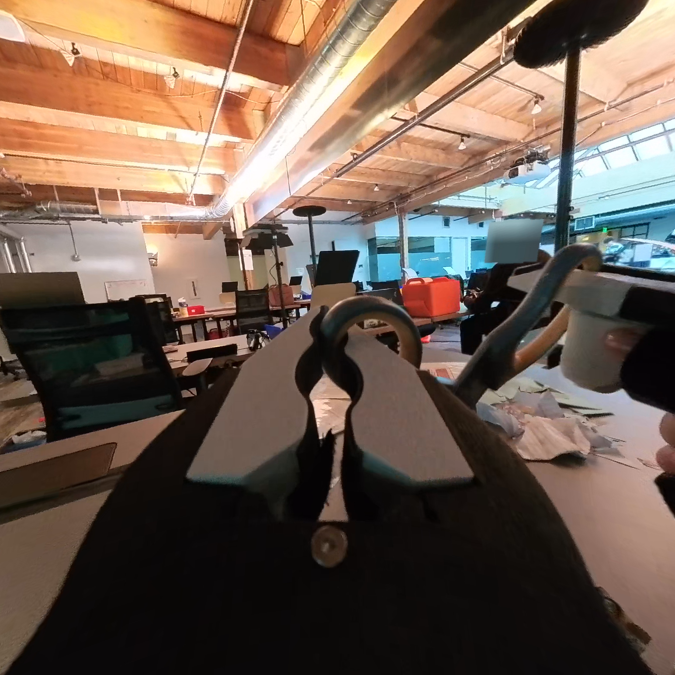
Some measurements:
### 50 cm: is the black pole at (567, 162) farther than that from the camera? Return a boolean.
true

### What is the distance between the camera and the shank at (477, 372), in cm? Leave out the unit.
16.0

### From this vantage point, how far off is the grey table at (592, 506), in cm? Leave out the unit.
23.8

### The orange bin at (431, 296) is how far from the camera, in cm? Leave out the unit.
235.8

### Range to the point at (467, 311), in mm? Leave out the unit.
2579

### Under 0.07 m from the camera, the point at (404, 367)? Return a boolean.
false

